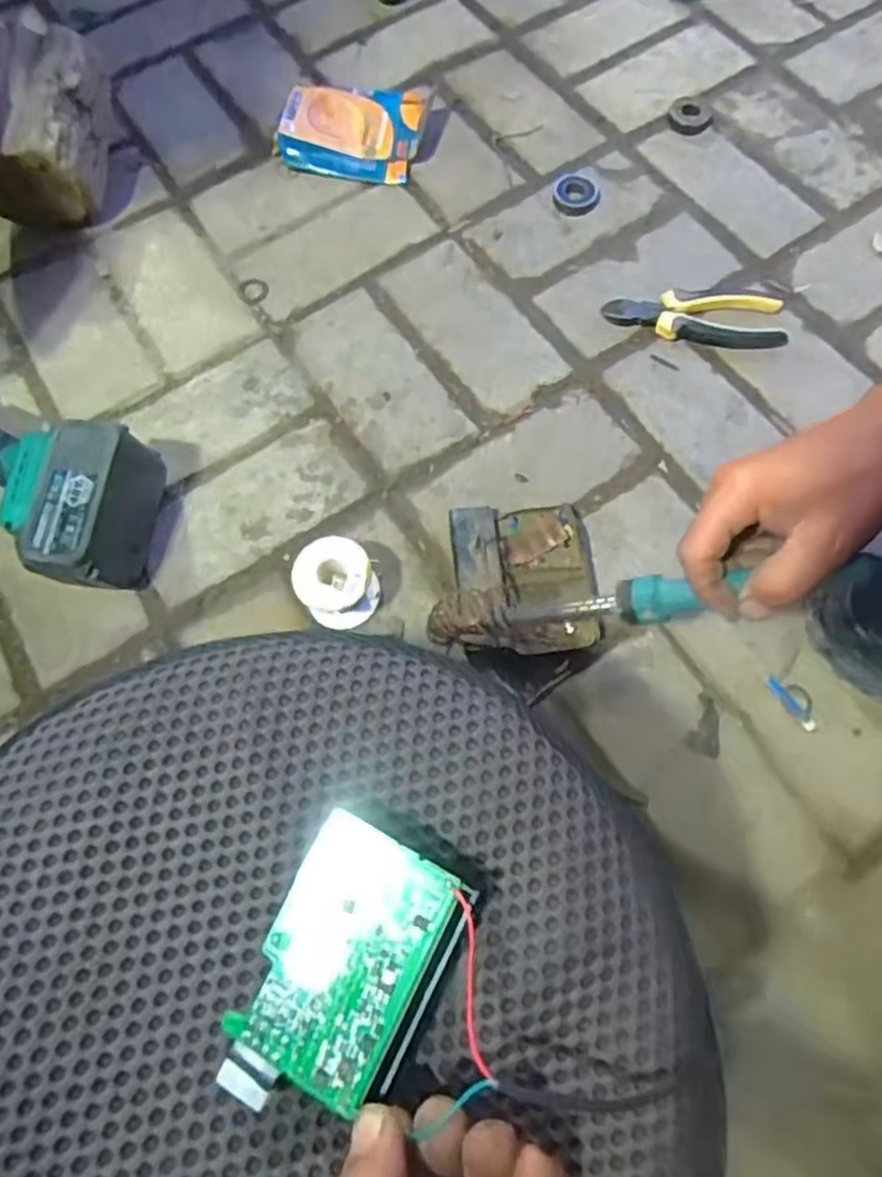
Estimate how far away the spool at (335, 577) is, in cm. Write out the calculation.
Edges: (337, 535), (337, 631)
Actual size parallel to the image plane ≈ 7.0 cm
Size in the image = 631 - 535 = 96 px
Focal length ≈ 700 px
Depth = focal length · actual size / size in the image = 700 · 7.0 / 96 = 51.0 cm
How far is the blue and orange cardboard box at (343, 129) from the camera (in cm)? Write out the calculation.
Edges: (275, 133), (421, 137)
Actual size parallel to the image plane ≈ 14.8 cm
Size in the image = √((421 - 275)² + (137 - 133)²) = 146 px
Depth = focal length · actual size / size in the image = 700 · 14.8 / 146 = 71.0 cm
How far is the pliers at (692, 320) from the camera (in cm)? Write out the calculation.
Edges: (601, 308), (780, 313)
Actual size parallel to the image plane ≈ 15.9 cm
Size in the image = √((780 - 601)² + (313 - 308)²) = 179 px
Depth = focal length · actual size / size in the image = 700 · 15.9 / 179 = 62.2 cm
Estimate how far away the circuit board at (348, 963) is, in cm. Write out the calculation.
Edges: (389, 833), (254, 1112)
Actual size parallel to the image plane ≈ 10.4 cm
Size in the image = √((389 - 254)² + (1112 - 833)²) = 310 px
Depth = focal length · actual size / size in the image = 700 · 10.4 / 310 = 23.5 cm
